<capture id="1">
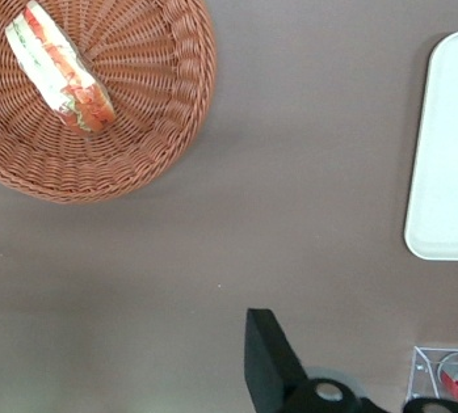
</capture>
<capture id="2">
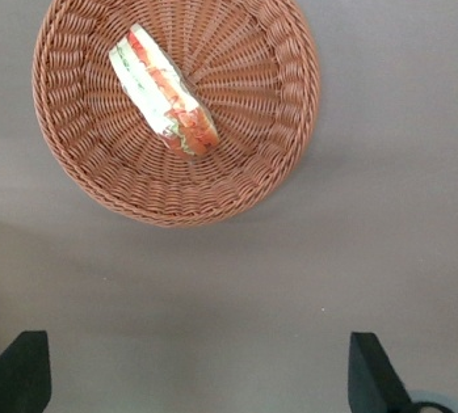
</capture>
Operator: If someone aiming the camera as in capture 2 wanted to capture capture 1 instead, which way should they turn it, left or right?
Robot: right
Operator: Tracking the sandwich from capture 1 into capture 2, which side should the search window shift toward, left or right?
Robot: right
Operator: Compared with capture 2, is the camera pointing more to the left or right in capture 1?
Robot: right
